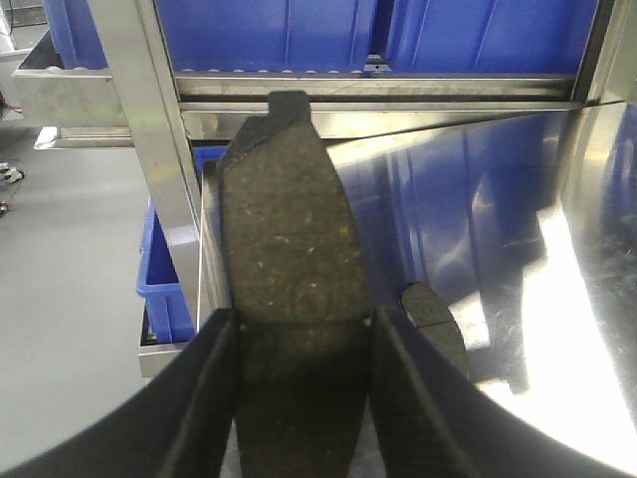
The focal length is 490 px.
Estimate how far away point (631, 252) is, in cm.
47.6
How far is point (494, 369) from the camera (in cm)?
37.6
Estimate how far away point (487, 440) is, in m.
0.070
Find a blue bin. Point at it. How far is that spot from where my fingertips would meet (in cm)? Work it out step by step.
Where the fingertips would meet: at (307, 343), depth ~ 12.0 cm
Blue bin: at (434, 35), depth ~ 70.7 cm
Ahead = object depth - fingertip depth = 70.7 - 12.0 = 58.7 cm
Right of the fingertips ~ 18.3 cm
Down from the fingertips ~ -29.5 cm
Distance = sqrt(ahead**2 + right**2 + down**2) = sqrt(58.7**2 + 18.3**2 + (-29.5)**2) = 68.2 cm
